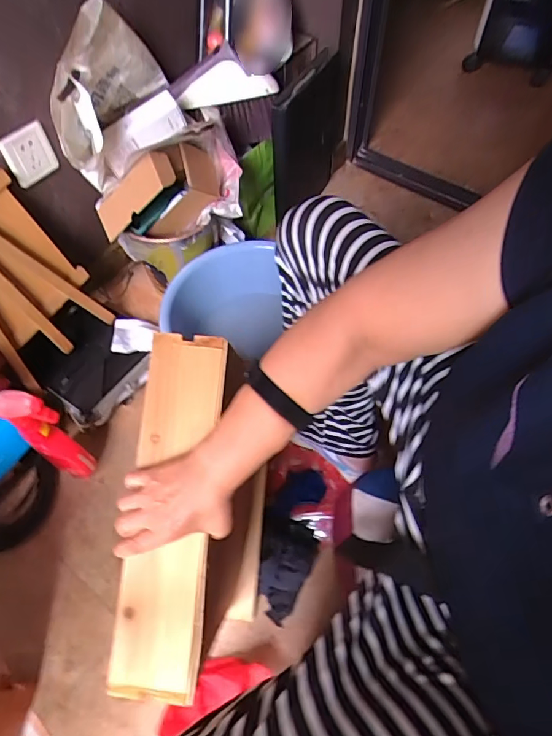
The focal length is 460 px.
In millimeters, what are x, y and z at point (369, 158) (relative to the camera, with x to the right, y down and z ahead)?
(270, -609, 1350)

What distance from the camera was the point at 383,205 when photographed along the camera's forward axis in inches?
51.18

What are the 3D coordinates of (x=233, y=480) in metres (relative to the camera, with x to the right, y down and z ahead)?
(-0.042, 0.111, 0.451)

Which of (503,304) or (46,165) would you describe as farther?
(46,165)

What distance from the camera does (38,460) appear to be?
87.6cm

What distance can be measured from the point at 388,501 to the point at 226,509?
20.3cm

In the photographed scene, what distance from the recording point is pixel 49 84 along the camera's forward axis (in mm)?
793

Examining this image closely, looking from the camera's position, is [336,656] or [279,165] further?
[279,165]

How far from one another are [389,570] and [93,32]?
0.924m

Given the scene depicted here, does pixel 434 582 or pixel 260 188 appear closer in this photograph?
pixel 434 582

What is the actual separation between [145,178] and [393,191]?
776 millimetres

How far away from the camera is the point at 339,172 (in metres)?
1.348

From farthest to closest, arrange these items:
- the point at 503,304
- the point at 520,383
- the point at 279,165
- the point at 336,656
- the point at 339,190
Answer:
the point at 339,190
the point at 279,165
the point at 336,656
the point at 503,304
the point at 520,383

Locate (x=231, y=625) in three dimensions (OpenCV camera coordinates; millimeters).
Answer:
(-72, 410, 726)

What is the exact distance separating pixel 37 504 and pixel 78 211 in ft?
1.982

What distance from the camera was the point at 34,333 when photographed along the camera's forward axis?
2.930 ft

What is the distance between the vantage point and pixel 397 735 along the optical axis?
310 millimetres

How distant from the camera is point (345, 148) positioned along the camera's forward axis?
4.306ft

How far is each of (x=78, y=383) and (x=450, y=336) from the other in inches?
30.74

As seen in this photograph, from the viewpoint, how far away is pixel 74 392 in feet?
2.969

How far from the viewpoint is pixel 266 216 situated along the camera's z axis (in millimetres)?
1213

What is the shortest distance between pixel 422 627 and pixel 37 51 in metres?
0.940

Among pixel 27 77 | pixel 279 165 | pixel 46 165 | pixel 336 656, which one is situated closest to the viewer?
pixel 336 656
